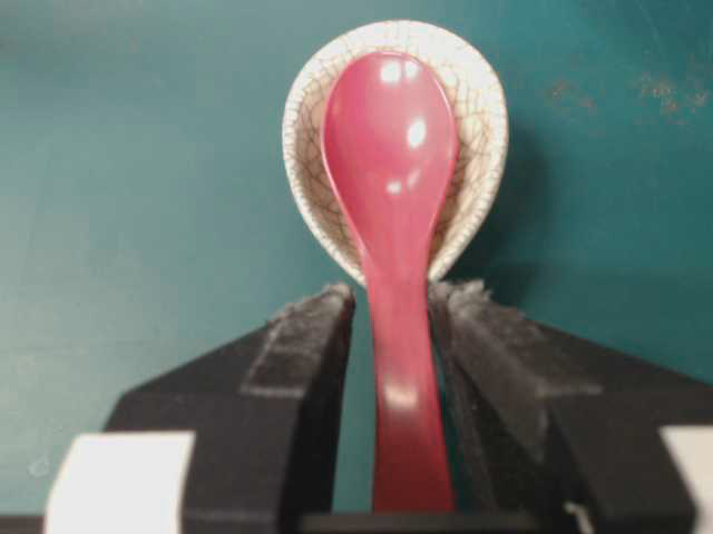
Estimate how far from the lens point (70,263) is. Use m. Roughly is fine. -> Close to 0.22 metres.
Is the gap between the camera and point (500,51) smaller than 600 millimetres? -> yes
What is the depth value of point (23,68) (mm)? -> It's about 266 millimetres away.
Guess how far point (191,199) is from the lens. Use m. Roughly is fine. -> Maybe 0.23 metres.
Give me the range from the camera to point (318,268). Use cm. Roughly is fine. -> Looks like 21 centimetres.
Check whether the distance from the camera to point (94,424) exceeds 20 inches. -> no
